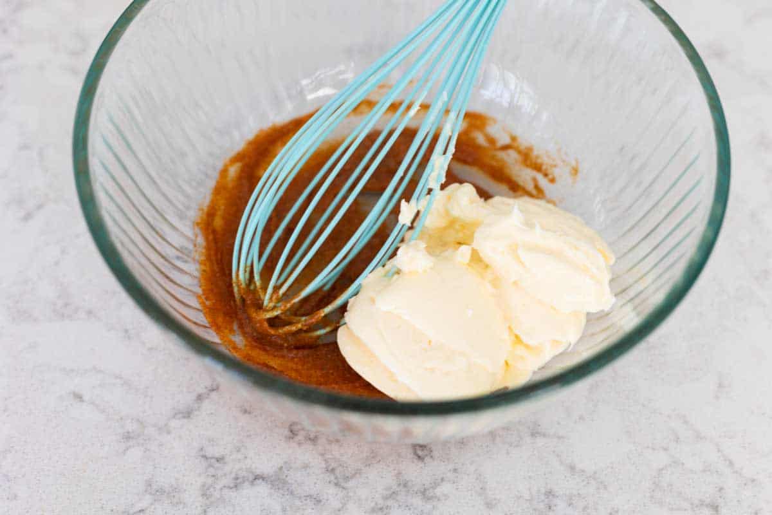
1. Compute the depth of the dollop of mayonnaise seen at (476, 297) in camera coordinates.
The dollop of mayonnaise seen at (476, 297) sits about 35.9 centimeters away.
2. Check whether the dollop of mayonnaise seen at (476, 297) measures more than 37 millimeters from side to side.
Yes.
